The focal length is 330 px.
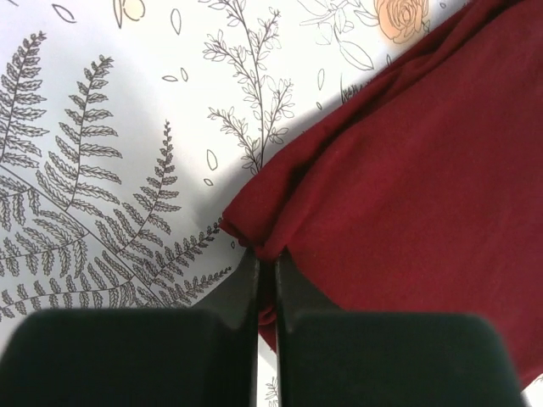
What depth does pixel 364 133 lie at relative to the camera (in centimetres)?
14.0

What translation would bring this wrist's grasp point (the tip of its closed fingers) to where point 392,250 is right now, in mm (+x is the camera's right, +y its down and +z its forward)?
(60, 2, 13)

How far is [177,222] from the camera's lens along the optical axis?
138mm

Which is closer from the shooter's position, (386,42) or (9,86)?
(9,86)

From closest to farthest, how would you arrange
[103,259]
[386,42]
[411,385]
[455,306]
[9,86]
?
[411,385] → [9,86] → [103,259] → [386,42] → [455,306]

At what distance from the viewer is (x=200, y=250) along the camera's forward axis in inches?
5.70

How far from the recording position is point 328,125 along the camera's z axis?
14.2 cm

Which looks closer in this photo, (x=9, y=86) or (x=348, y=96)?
(x=9, y=86)

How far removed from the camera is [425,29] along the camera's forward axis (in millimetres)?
157

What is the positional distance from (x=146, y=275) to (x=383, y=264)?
0.359 ft

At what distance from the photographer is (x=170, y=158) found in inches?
5.11

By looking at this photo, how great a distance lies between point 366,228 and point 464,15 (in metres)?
0.109

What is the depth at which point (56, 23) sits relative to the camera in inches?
4.14

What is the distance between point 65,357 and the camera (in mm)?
31

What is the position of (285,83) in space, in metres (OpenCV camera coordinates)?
(0.006, -0.052, 0.139)

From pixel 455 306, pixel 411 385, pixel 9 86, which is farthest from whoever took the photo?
pixel 455 306

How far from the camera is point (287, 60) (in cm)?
13.6

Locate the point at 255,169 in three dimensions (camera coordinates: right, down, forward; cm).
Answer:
(-0.7, -1.6, 14.4)

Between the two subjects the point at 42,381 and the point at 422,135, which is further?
the point at 422,135

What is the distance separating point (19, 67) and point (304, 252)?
0.402ft

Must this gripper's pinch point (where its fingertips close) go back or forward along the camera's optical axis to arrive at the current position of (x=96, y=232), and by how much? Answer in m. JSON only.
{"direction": "back", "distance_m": 0.023}

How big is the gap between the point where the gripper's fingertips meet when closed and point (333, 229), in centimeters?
3.0

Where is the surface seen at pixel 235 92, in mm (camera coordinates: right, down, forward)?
(-14, -45, 132)

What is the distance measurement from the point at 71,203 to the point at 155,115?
0.045 m

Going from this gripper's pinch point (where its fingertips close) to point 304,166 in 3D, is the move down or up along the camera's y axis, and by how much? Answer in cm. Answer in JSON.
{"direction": "up", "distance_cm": 3.6}

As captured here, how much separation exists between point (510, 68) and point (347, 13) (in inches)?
3.39

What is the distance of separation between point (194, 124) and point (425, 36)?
116mm
